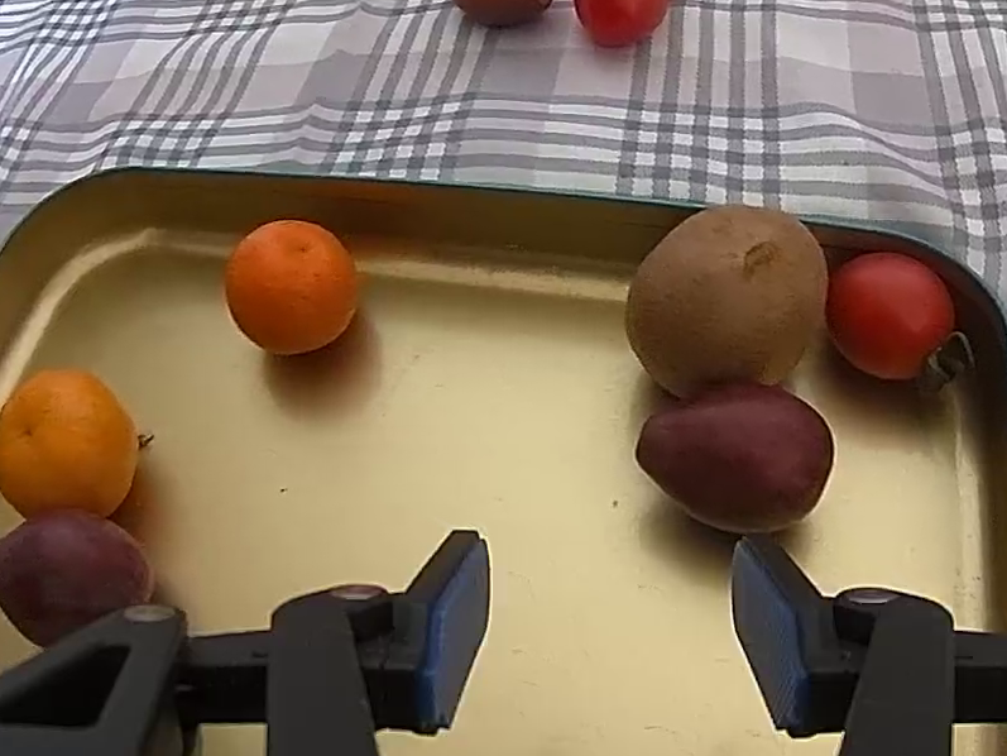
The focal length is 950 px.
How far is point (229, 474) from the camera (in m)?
0.252
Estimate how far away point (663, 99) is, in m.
0.300
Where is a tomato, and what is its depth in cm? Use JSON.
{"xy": [887, 306], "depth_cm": 24.2}
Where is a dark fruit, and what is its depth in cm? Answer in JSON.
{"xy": [66, 568], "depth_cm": 19.6}
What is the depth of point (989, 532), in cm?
22.0
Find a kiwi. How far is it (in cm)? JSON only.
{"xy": [725, 300], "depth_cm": 22.5}
